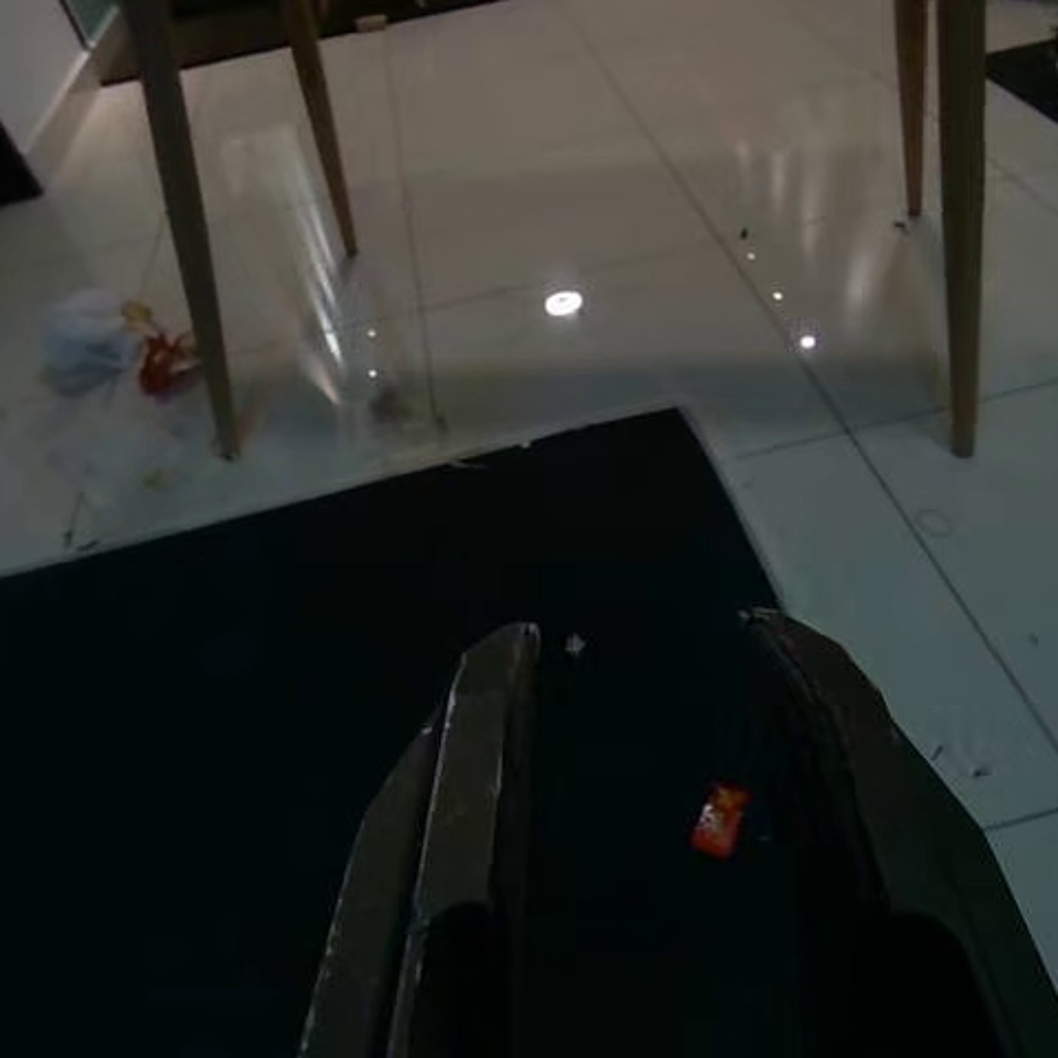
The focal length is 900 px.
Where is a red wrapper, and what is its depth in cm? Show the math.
Location: (719, 821)
Endpoints: (710, 856), (733, 785)
Apparent span = √((733 − 710)² + (856 − 785)²) = 75 px
Physical span ≈ 6.9 cm
Distance = focal length × physical span / apparent span = 900 × 6.9 / 75 = 82.8 cm
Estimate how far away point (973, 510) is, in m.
1.070
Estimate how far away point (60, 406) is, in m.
1.484
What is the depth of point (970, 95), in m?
0.900
